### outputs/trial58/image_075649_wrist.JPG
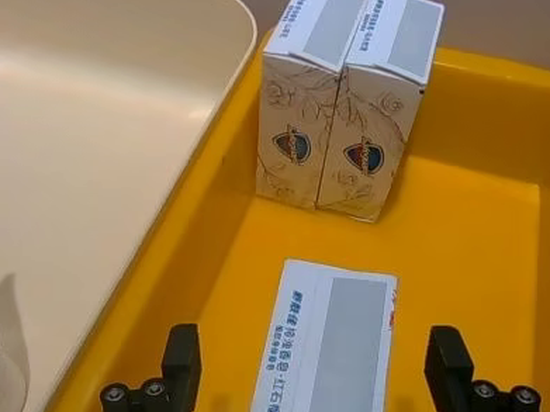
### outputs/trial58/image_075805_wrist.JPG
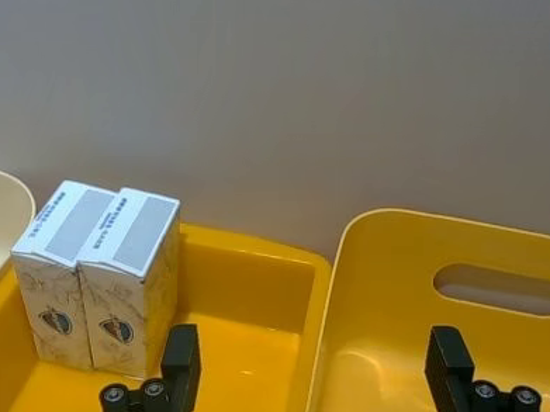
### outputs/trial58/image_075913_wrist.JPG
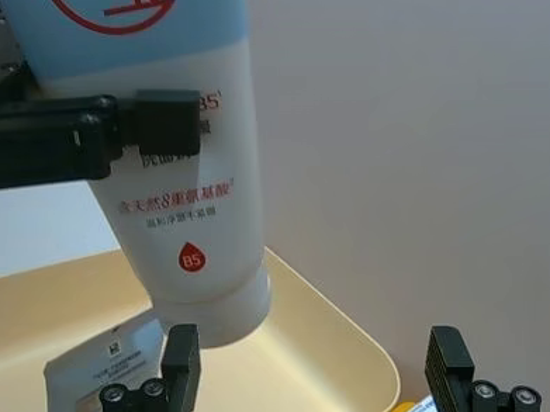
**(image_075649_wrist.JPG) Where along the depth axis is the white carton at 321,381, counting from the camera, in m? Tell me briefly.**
0.145 m, roughly.

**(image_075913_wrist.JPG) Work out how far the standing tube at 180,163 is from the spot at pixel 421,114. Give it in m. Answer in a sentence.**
They're about 0.254 m apart.

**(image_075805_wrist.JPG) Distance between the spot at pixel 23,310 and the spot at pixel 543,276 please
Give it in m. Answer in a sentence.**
I get 0.297 m.

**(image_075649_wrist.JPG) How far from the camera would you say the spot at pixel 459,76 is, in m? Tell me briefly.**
Roughly 0.290 m.

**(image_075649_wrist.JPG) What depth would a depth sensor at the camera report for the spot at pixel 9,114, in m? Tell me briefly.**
0.366 m, roughly.

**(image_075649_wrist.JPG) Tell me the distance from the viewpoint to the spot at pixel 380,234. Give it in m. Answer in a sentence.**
It's about 0.303 m away.

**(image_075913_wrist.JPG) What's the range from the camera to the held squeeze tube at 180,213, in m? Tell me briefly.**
0.183 m.

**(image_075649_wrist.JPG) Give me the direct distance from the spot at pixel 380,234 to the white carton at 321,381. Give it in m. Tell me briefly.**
approx 0.167 m

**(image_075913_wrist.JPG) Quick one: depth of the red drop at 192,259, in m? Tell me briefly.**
Looks like 0.195 m.

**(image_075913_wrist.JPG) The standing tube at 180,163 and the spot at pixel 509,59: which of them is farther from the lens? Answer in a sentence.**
I'd go with the spot at pixel 509,59.

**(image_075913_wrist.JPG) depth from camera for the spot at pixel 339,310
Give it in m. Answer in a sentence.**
It's roughly 0.478 m from the lens.

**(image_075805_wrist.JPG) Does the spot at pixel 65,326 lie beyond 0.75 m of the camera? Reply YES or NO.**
NO

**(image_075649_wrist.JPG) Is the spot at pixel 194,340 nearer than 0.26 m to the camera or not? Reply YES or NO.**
YES

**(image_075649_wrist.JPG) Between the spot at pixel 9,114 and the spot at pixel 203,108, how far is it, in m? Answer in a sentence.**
My estimate is 0.128 m.

